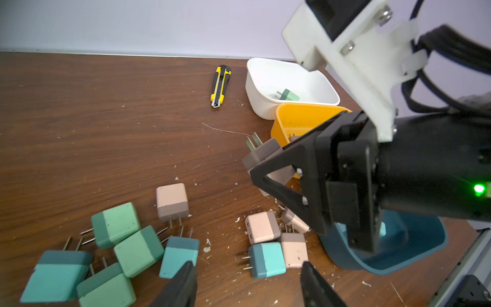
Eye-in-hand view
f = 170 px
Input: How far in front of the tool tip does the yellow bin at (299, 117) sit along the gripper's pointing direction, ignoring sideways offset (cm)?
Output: The yellow bin at (299, 117) is 36.6 centimetres ahead.
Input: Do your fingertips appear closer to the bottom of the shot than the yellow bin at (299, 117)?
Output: Yes.
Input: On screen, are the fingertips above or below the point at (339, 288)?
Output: In the 2D image, the fingertips are above the point at (339, 288).
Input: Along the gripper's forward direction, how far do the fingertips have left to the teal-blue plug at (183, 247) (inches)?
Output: 3.7 inches along the approach axis.
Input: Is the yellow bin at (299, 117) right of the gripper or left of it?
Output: The yellow bin at (299, 117)? right.
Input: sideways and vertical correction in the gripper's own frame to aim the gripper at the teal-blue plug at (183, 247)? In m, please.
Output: Move 0.081 metres left and 0.101 metres down.
